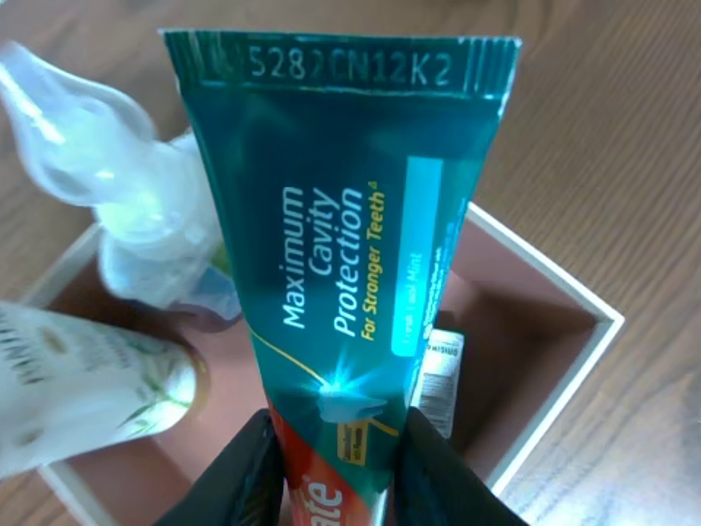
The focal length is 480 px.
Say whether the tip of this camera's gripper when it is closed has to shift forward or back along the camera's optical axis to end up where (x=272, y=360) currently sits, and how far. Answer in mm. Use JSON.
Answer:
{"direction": "back", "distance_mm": 26}

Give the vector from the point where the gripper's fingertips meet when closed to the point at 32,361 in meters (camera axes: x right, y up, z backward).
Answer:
(-0.091, 0.004, -0.044)

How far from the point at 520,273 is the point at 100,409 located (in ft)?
0.558

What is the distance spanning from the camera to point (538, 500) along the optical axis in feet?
0.818

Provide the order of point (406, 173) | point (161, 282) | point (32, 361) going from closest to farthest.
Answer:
point (406, 173), point (32, 361), point (161, 282)

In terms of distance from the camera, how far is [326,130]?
52mm

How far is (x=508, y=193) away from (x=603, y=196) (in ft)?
0.181

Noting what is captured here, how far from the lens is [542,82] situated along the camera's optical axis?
0.309 metres

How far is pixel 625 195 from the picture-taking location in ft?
0.945

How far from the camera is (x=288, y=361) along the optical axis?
6.9 centimetres

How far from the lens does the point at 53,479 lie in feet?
0.577

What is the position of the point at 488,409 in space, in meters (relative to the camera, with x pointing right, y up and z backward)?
(0.073, -0.078, -0.255)

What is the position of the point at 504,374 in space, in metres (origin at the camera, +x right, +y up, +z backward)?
(0.083, -0.060, -0.260)

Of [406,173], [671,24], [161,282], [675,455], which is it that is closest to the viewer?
[406,173]

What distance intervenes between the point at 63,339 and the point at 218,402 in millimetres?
123

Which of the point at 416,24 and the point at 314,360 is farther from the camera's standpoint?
the point at 416,24

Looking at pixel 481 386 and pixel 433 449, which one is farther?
pixel 481 386

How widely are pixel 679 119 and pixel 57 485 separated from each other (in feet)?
1.245

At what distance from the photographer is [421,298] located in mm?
61

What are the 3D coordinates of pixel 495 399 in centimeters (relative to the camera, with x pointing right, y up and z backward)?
(7.7, -7.3, -25.6)

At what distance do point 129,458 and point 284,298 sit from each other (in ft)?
0.697

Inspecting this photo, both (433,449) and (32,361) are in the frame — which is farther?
(32,361)

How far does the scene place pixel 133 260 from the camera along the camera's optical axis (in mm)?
179

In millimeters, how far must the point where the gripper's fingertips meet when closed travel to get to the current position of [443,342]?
155

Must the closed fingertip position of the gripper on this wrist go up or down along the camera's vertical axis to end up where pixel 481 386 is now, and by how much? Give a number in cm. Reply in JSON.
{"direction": "down", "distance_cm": 3.3}

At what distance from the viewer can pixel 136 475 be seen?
22.1 centimetres

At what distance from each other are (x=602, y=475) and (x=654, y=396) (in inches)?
2.01
